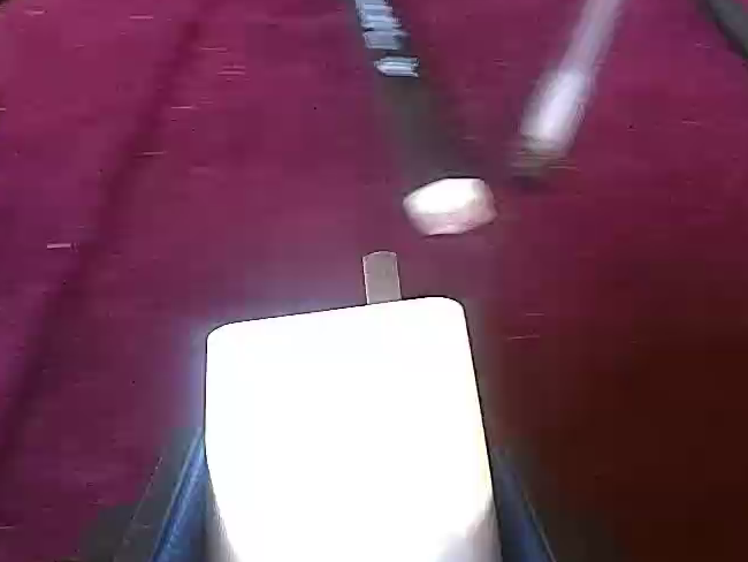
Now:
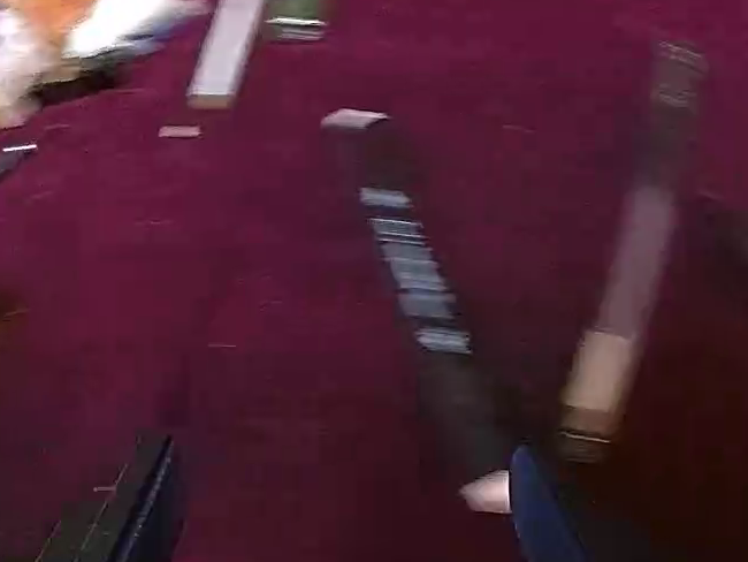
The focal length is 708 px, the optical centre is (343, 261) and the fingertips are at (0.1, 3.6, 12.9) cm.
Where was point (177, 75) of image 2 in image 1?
out of view
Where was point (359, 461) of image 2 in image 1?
[305, 190]
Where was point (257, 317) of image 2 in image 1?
[222, 80]
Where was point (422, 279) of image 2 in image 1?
[379, 19]
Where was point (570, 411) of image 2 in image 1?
[520, 136]
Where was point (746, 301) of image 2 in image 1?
[712, 52]
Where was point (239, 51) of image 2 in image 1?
out of view
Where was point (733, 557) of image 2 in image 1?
[697, 288]
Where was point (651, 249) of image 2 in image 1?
[612, 5]
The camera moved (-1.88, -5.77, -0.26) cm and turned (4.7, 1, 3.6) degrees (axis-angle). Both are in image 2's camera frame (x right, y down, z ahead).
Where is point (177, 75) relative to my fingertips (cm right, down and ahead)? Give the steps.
Same point in image 1: out of view, so can't triangulate
Estimated depth: about 33.6 cm
Right of the camera: about -8.2 cm
Down from the camera: about -9.3 cm
From the fingertips = (right, down, depth) - fingertips = (-8.2, -9.3, 33.6) - (0.1, 3.6, 12.9) = (-8.3, -12.9, 20.7) cm
Between the fingers? no
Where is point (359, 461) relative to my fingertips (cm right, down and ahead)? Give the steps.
Same point in image 1: (305, 190)
Lens distortion: small
With the camera's turn undone = (305, 190) rotated by (-4.7, -1, -3.6) degrees = (290, 251)
Parallax in y = 251 - 461 = -210 px
Pixels from centre = 251 - 261 = -10 px
Depth = (focal length * move down - pixels from centre * move ahead) / parallax = (708 * (-5.77) - (-10) * (-0.26)) / (-210) = (-4085.16 - 2.6) / (-210) = -4087.76 / (-210) = 19.5 cm
Right of the camera = (x - centre x) * depth / focal length = (359 - 343) * 19.5 / 708 = 0.4 cm
Down from the camera = (y - centre y) * depth / focal length = (461 - 261) * 19.5 / 708 = 5.5 cm
From the fingertips = (right, down, depth) - fingertips = (0.4, 5.5, 19.5) - (0.1, 3.6, 12.9) = (0.3, 1.9, 6.6) cm
Between the fingers? no
